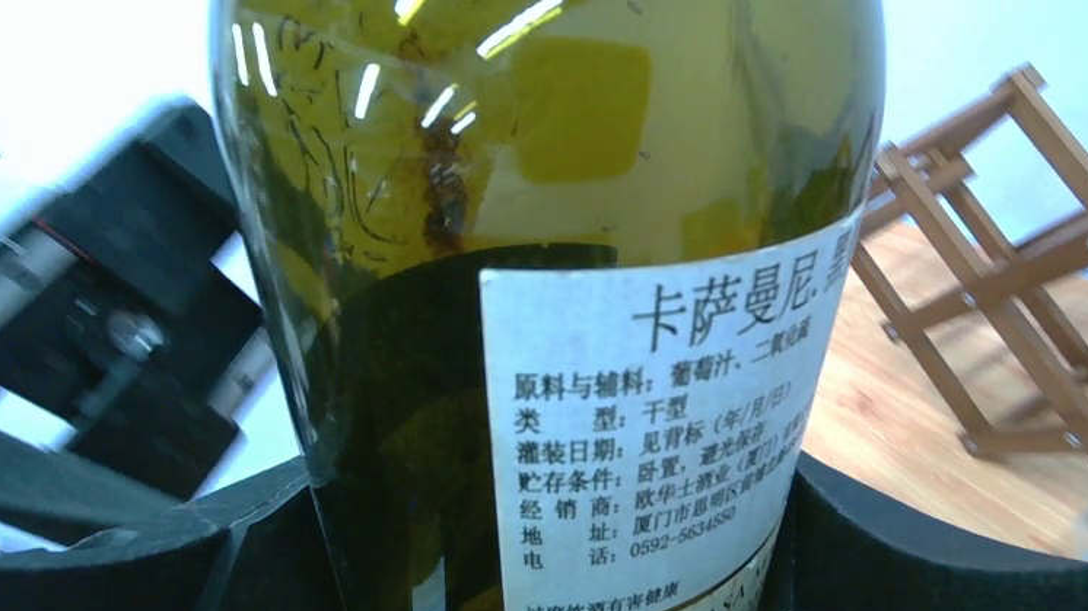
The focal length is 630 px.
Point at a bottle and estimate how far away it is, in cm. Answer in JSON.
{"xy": [552, 178], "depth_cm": 5.9}
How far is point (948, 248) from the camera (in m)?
0.407
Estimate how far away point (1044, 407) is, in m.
0.487
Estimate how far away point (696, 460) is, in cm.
7.5
